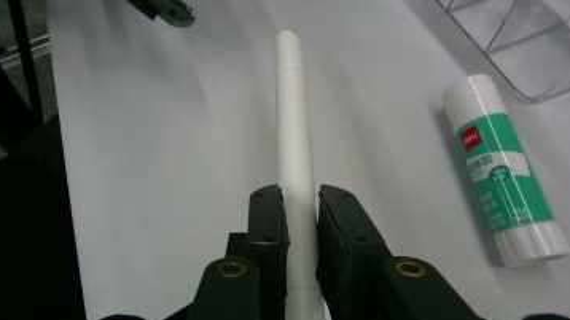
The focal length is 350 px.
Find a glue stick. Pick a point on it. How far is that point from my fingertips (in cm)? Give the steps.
Where the fingertips would meet: pixel (295, 210), depth ≈ 11.2 cm
Glue stick: pixel (530, 241), depth ≈ 14.7 cm
Forward = object depth − fingertip depth = 14.7 − 11.2 = 3.5 cm
Right of the fingertips ≈ 10.4 cm
Down from the fingertips ≈ 1.5 cm
Total distance = √(forward² + right² + down²) = √(3.5² + 10.4² + 1.5²) = 11.1 cm
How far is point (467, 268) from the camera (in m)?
0.17
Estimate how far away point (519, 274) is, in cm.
16.4
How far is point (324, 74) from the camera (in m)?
0.22
